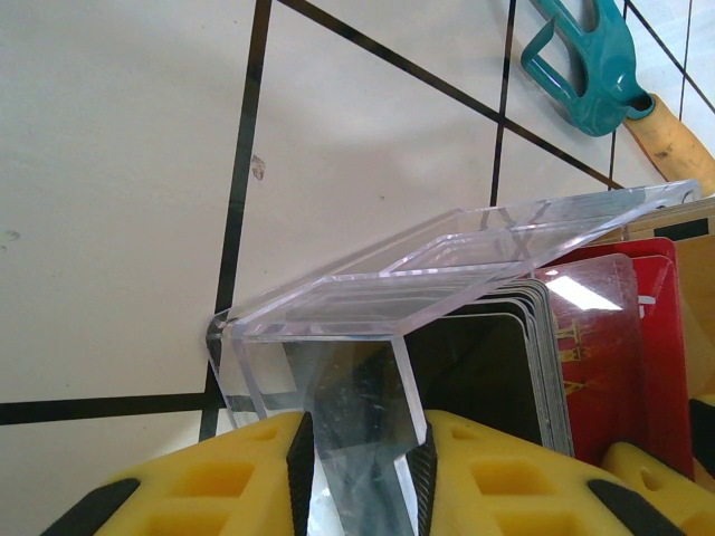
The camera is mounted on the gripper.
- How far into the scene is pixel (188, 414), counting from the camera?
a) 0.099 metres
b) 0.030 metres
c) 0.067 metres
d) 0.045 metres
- a
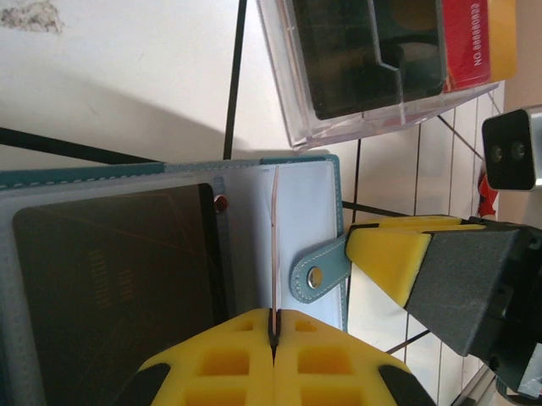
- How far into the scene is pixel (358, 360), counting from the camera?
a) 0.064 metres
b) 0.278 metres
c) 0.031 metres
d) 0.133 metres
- a
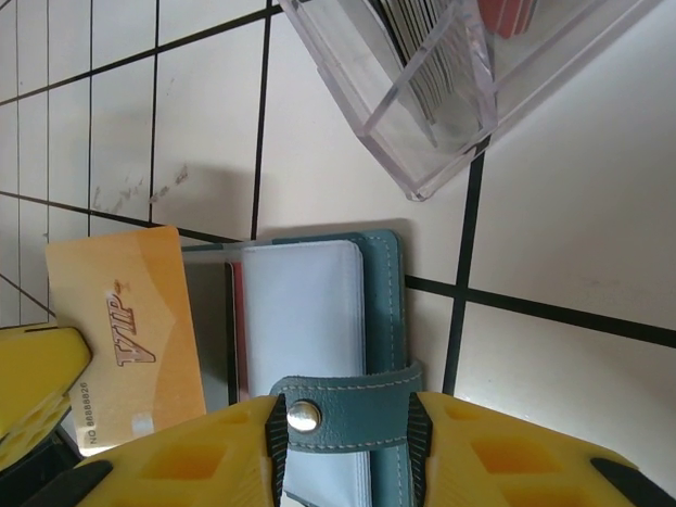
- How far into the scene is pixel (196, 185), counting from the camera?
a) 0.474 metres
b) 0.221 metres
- b
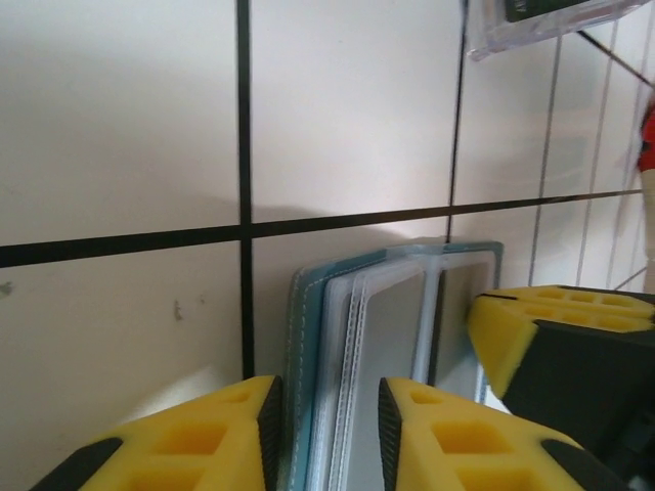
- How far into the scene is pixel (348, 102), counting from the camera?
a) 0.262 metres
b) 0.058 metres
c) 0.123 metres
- c
